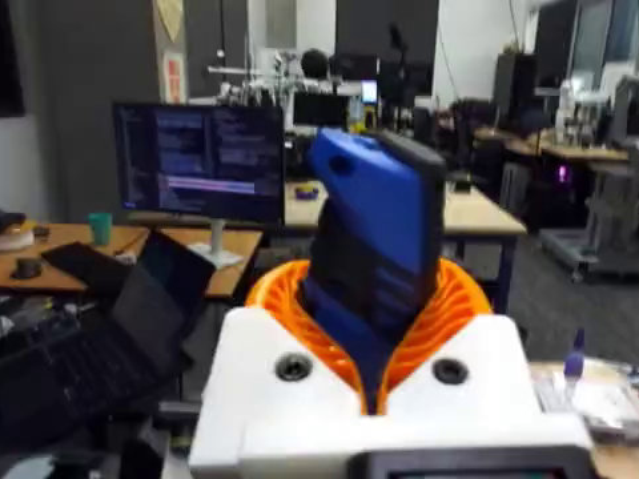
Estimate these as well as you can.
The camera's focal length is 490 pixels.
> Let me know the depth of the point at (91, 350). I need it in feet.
3.2 feet.
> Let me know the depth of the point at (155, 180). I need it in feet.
5.6 feet.
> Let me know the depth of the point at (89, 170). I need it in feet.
10.7 feet.
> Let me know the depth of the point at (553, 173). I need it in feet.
16.7 feet.
